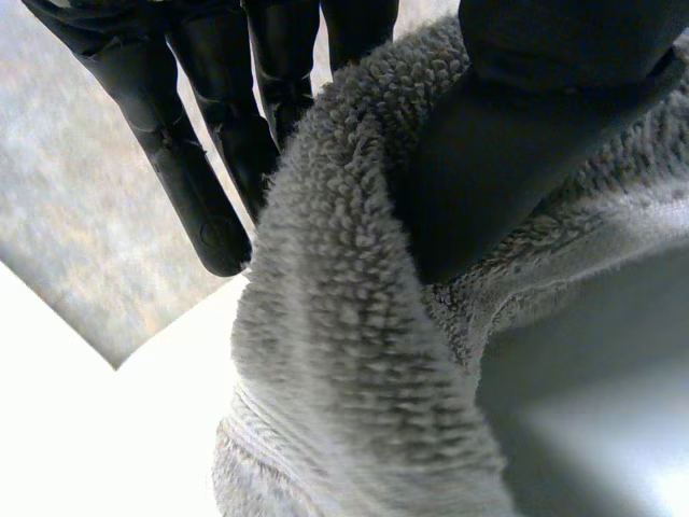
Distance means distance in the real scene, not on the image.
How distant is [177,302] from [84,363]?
6.14 inches

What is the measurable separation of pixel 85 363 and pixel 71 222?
0.211 meters

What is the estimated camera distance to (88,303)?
2.130 ft

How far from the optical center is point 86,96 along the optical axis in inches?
22.79

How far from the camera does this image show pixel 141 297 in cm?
66.6

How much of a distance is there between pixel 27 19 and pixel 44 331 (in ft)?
1.366

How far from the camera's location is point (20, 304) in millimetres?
595

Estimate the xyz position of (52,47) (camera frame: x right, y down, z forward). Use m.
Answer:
(-0.390, -0.285, 0.557)

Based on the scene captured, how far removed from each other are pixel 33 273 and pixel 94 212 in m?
0.127

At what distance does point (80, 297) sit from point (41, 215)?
0.432 feet

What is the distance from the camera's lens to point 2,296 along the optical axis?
578 mm

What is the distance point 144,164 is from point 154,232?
10.2cm

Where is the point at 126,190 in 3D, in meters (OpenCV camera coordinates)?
(-0.324, -0.106, 0.621)

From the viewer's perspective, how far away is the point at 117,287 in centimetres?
65.3

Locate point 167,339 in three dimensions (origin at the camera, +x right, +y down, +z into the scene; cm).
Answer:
(-27.2, 11.9, 64.2)

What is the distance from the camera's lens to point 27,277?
0.618 meters

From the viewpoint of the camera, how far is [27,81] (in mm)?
559

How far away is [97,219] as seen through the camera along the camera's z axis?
622mm
